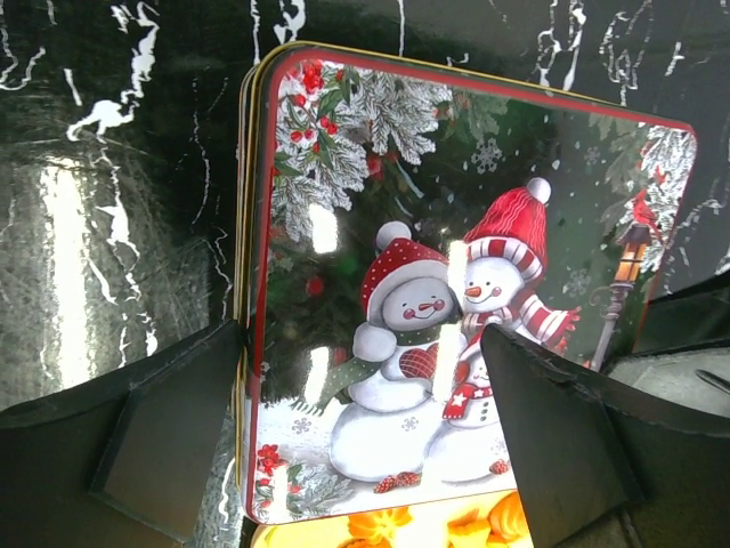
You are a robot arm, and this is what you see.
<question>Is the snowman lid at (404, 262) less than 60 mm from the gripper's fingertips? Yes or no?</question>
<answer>yes</answer>
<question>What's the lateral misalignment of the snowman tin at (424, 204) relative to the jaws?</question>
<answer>right 2.0 cm</answer>
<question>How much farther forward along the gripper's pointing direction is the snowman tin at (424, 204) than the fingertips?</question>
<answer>2.7 cm</answer>
